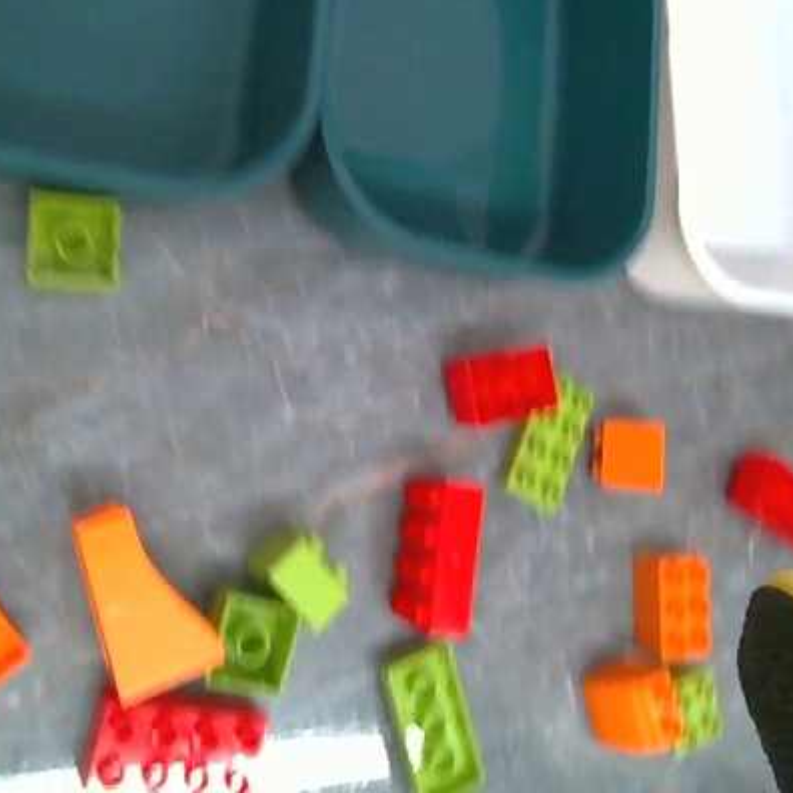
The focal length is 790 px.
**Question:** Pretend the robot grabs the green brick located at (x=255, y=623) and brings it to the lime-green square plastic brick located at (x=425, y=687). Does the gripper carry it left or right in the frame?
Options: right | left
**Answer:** right

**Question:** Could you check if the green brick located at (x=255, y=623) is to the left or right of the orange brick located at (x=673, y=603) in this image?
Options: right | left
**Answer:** left

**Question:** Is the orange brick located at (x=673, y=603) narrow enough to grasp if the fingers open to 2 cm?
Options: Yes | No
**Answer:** No

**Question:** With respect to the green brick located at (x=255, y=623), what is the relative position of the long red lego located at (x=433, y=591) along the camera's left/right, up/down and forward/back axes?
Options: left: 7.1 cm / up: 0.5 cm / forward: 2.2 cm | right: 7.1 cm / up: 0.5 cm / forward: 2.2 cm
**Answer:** right: 7.1 cm / up: 0.5 cm / forward: 2.2 cm

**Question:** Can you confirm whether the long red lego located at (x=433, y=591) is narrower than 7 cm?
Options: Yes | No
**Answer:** Yes

